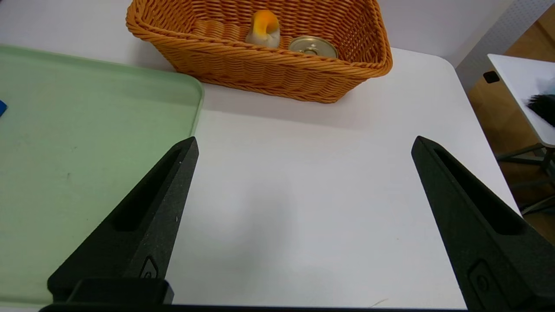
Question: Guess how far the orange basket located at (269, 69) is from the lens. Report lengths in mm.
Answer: 325 mm.

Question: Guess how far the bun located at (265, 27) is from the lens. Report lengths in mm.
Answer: 377 mm.

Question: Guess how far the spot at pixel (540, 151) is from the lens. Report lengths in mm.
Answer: 1471 mm.

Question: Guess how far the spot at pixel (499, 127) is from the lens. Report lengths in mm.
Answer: 1642 mm.

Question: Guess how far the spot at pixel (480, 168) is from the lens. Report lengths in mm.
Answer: 375 mm.

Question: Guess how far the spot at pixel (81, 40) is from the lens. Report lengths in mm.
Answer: 384 mm.

